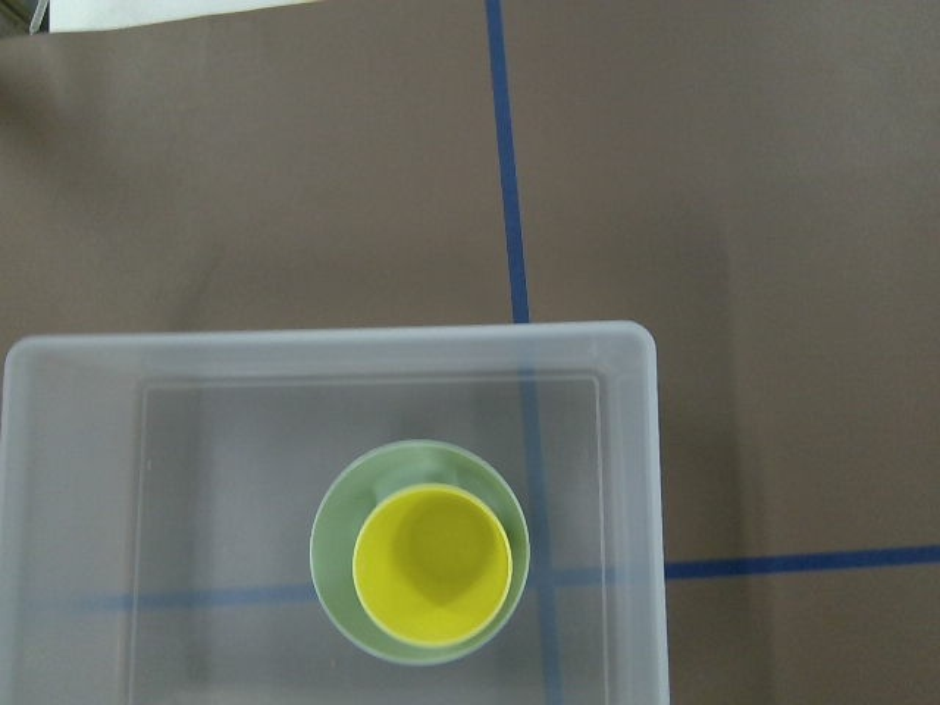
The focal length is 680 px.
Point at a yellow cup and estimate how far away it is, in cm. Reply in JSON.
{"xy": [432, 557], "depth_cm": 40.5}
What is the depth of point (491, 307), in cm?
42.8
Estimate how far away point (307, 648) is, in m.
0.409
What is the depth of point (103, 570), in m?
0.397
